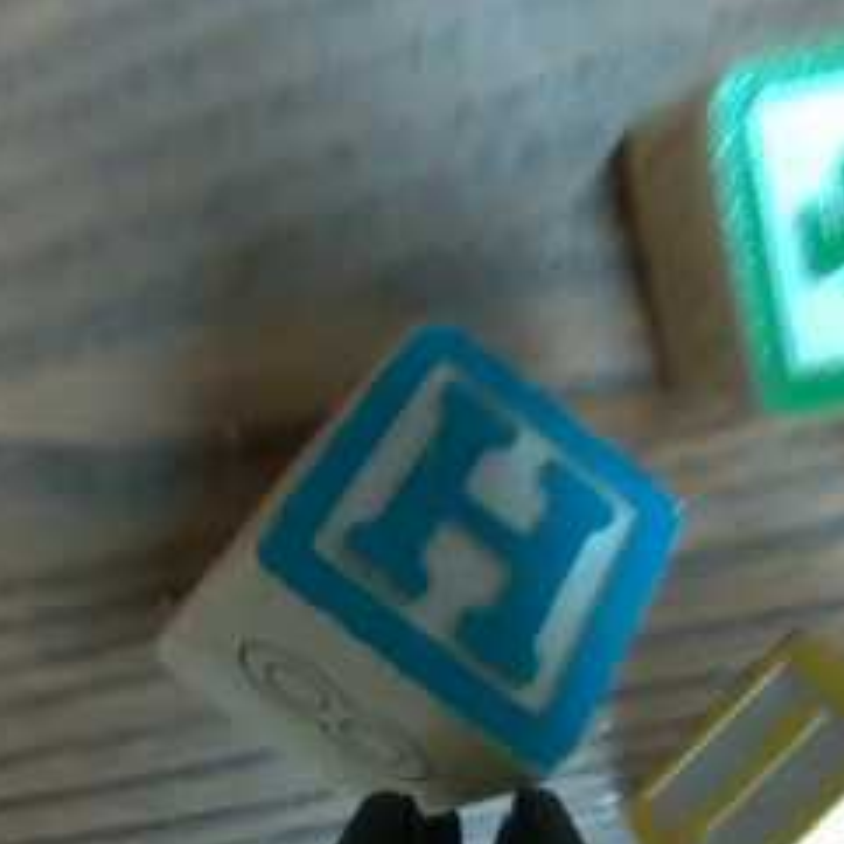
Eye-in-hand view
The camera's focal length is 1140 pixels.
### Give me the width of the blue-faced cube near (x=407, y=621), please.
Approx. 30 millimeters.

